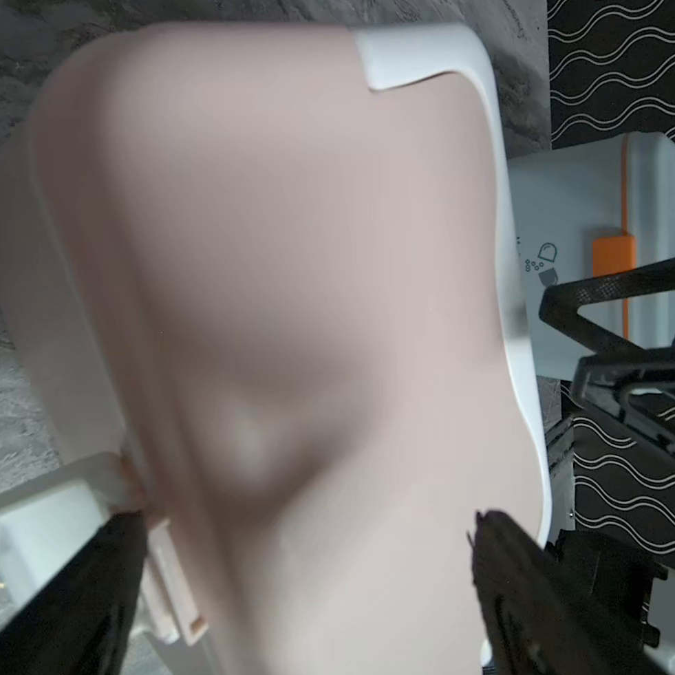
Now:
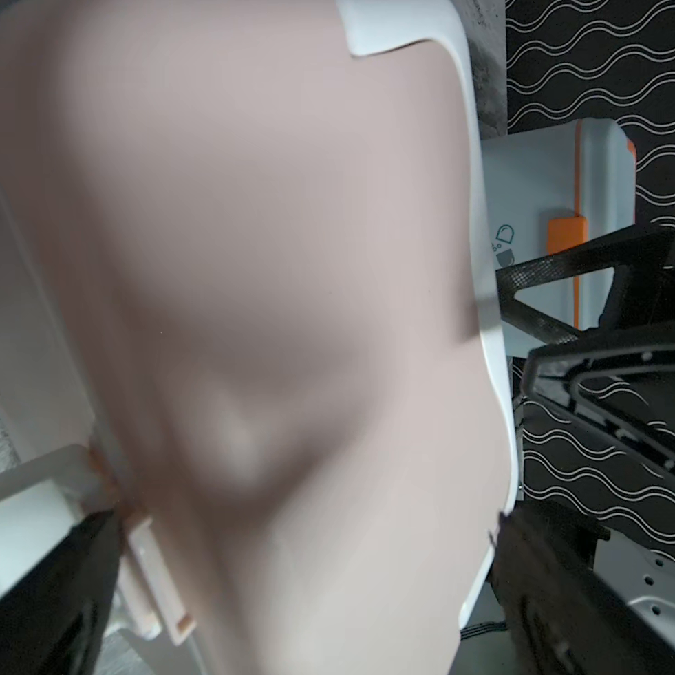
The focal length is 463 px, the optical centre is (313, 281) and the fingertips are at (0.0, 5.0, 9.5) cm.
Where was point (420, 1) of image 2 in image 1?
[442, 35]
